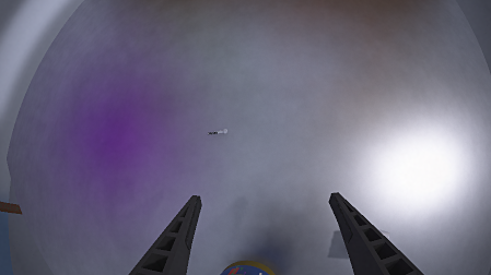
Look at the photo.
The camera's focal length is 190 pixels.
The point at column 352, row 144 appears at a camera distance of 0.19 meters.
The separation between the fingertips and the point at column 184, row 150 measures 0.15 meters.
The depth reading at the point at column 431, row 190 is 0.16 meters.
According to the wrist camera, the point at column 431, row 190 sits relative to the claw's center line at 0.04 meters down.
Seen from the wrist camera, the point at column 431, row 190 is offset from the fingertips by 0.21 meters to the right.
